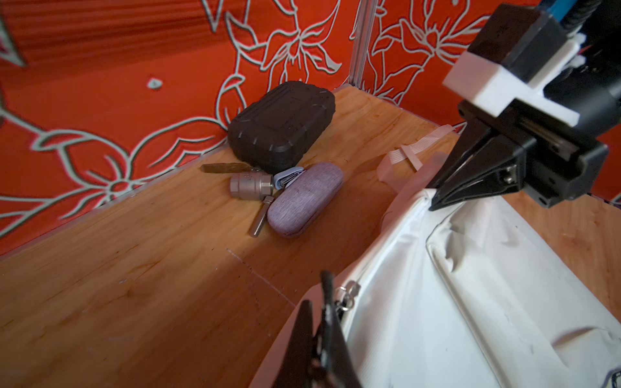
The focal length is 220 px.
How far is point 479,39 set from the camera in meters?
0.128

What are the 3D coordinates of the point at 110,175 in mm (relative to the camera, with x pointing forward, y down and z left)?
(356, -17, 337)

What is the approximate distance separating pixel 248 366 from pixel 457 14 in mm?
746

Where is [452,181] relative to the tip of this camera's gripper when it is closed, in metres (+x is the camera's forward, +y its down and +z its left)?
(0.100, -0.055, -0.122)

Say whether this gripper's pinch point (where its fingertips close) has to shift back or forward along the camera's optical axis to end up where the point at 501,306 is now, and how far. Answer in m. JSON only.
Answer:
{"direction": "forward", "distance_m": 0.077}

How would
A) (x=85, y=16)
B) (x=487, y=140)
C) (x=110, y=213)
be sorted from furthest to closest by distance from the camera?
(x=110, y=213) > (x=85, y=16) > (x=487, y=140)

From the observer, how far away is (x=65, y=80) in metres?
0.271

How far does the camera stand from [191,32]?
345mm

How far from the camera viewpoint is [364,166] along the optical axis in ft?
1.490

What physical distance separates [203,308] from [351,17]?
28.13 inches

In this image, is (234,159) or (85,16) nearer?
(85,16)

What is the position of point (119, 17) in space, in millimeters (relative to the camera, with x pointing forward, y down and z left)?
(279, -203, 252)

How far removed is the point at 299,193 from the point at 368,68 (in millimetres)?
565

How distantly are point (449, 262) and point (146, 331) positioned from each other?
327mm

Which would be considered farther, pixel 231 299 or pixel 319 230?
pixel 319 230

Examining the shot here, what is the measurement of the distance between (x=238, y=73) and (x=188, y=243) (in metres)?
0.317

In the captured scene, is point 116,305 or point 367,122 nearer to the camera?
point 116,305

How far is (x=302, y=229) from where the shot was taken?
1.079 ft

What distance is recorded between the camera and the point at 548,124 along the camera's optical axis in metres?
0.154

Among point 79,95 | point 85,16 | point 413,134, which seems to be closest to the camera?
point 85,16

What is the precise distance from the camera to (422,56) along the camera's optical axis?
1.969 ft

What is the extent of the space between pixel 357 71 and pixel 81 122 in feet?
2.264

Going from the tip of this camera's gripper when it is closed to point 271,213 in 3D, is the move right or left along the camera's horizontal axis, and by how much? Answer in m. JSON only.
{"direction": "left", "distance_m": 0.064}

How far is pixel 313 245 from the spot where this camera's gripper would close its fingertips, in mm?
238

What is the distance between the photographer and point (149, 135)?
37.1 cm

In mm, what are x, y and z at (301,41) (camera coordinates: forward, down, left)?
(517, -321, 34)

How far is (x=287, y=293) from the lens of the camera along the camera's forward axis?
11.07 inches
